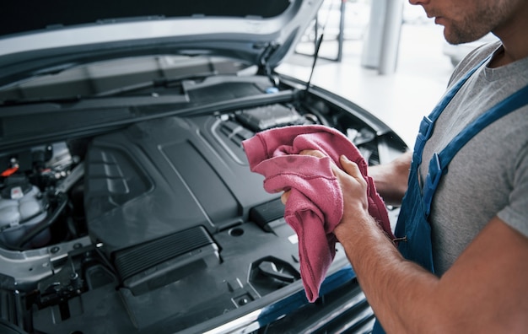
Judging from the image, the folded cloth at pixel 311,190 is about 33 centimetres long.
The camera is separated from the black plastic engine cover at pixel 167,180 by 134 centimetres.
